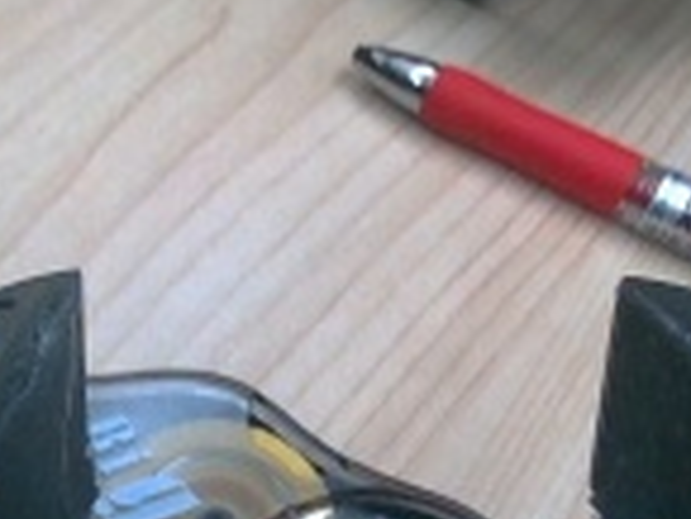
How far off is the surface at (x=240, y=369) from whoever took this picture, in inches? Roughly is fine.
6
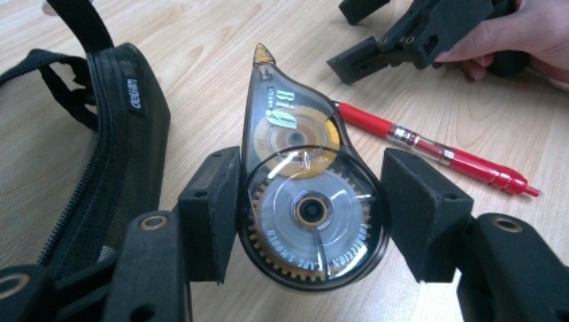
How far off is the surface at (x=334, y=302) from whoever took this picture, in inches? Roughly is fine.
6
